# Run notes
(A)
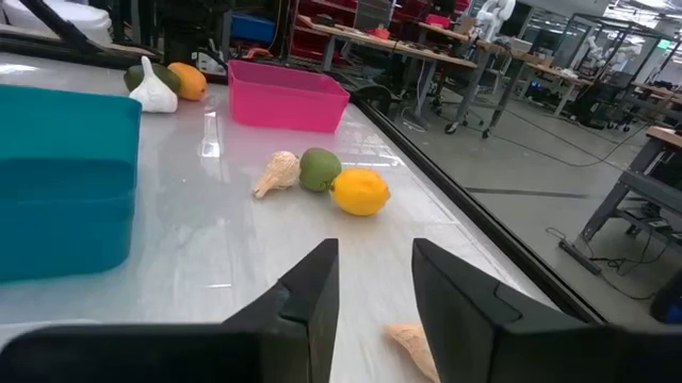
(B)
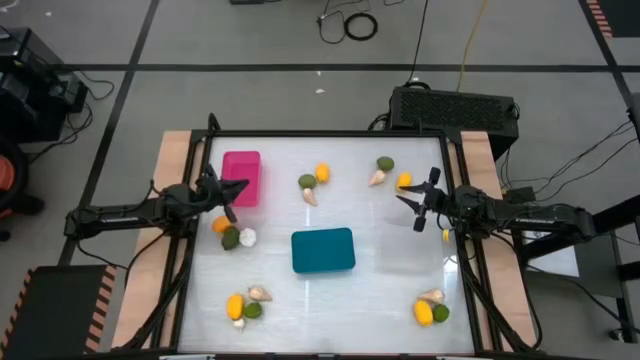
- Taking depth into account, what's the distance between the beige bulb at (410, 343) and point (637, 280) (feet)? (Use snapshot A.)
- approximately 8.3 feet
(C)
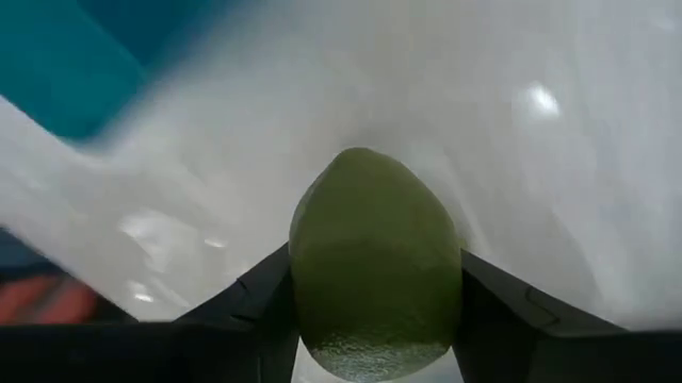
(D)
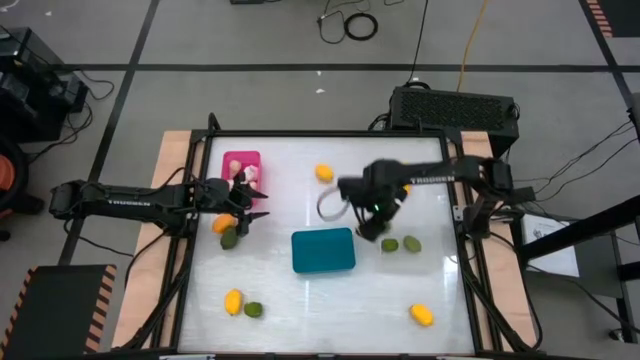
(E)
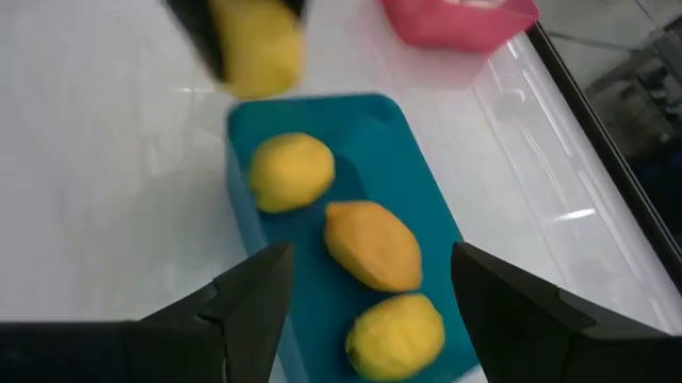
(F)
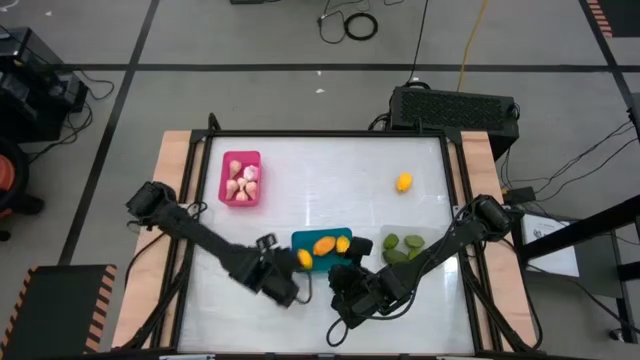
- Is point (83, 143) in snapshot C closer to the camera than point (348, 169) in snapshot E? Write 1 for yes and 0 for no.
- 1
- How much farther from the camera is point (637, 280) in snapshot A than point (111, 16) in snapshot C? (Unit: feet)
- 6.1 feet
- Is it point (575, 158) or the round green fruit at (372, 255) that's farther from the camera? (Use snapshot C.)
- point (575, 158)
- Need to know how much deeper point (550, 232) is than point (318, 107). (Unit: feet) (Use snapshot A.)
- approximately 5.8 feet
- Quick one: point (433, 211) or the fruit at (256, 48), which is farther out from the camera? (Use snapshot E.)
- point (433, 211)
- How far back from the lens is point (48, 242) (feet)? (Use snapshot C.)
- approximately 1.0 feet
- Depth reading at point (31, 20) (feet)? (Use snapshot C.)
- approximately 0.5 feet
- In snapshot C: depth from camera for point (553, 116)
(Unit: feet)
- approximately 0.6 feet
